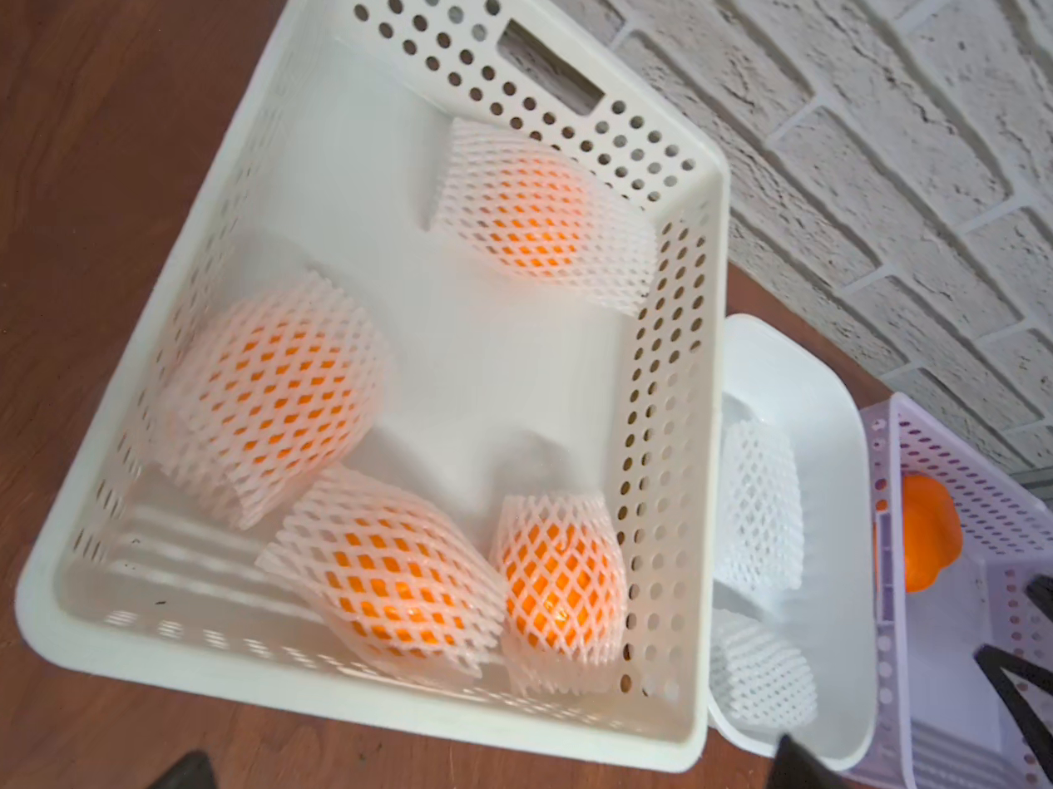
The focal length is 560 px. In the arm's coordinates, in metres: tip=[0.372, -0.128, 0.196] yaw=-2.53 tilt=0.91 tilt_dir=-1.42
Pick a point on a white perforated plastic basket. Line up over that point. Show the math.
White perforated plastic basket: at (366, 702)
Where the gripper would land: (340, 709)
Error right in the picture ≈ 0.008 m
Error up in the picture ≈ 0.002 m
Picture right, in the arm's axes = (cos(yaw), sin(yaw)) = (cos(-2.53), sin(-2.53)) = (-0.819, -0.574)
Picture up, in the arm's axes = (-sin(yaw), cos(yaw)) = (0.574, -0.819)
Move = error right · picture right + error up · picture up = 0.008 · (-0.819, -0.574) + 0.002 · (0.574, -0.819) = (-0.005, -0.006) m
Goal = tip + move = (0.372, -0.128) + (-0.005, -0.006) = (0.367, -0.134) m
Length of the move = √((-0.005)² + (-0.006)²) = 0.008 m
Lined up before moving (within 0.02 m)? 0.008 < 0.02, so yes
